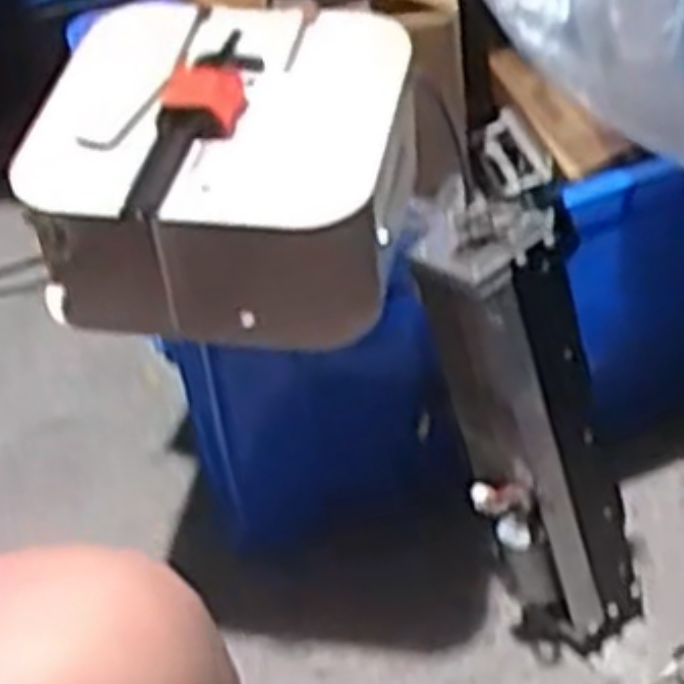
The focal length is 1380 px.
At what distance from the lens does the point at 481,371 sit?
99.2 cm

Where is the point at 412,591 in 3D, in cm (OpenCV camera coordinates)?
(6.1, 21.6, 120.7)

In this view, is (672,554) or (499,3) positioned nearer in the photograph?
(499,3)

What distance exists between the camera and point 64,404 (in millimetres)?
1280

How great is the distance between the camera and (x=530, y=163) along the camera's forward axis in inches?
44.40

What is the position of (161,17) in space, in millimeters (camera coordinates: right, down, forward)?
(-133, -240, 1018)

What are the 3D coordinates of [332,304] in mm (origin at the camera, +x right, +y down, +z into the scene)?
(-6, -25, 910)

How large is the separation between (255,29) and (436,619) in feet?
1.750

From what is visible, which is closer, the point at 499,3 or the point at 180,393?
the point at 499,3

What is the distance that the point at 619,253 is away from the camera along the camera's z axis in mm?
1089

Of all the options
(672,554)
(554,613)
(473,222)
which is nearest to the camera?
(473,222)

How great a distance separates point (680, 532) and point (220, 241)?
557mm

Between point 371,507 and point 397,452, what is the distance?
74mm

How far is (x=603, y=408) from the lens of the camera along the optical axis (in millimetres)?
1196

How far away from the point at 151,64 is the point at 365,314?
234 mm

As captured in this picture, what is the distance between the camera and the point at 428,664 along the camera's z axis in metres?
1.099

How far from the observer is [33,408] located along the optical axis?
1.288 meters

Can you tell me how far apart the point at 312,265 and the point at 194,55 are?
189mm

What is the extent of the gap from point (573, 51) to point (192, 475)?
0.516 meters

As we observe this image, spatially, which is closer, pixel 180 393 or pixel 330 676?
pixel 330 676

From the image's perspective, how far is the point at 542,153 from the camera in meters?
1.127

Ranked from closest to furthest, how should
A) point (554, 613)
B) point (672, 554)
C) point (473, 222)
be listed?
point (473, 222), point (554, 613), point (672, 554)

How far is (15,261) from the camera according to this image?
146.8 cm
